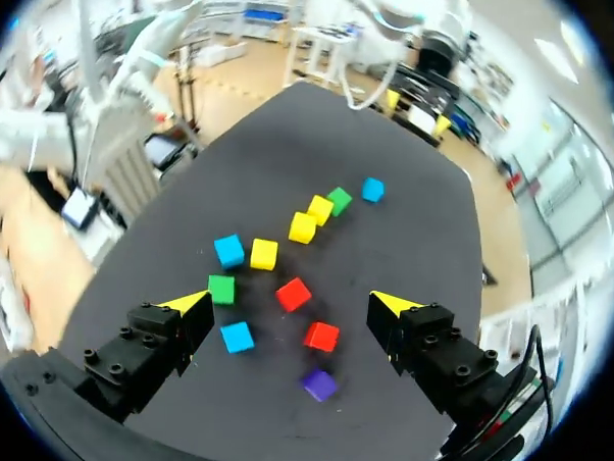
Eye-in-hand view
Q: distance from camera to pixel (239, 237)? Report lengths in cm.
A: 29.4 centimetres
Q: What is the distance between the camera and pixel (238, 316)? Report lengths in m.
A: 0.244 metres
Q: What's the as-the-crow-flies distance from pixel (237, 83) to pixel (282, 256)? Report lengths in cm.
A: 244.8 centimetres
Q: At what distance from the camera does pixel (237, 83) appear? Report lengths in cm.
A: 191.2 centimetres
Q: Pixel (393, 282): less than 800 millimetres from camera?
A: Yes
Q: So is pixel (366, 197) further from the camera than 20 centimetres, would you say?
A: Yes
